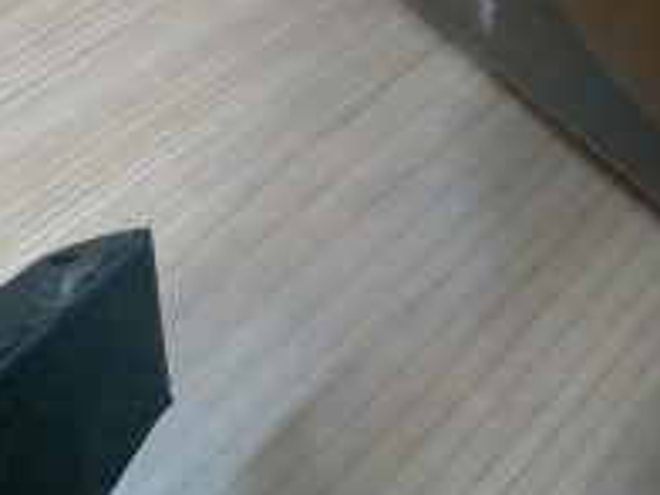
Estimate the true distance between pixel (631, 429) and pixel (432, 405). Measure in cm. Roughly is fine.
Somewhere around 3 cm.
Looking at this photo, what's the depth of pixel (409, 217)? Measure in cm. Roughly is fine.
Its depth is about 14 cm.
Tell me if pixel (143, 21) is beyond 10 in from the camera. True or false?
False
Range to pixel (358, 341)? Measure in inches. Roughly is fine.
About 5 in from the camera.
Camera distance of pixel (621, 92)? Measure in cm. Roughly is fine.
Approximately 11 cm.
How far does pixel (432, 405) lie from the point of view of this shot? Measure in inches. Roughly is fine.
Estimated at 5 in.
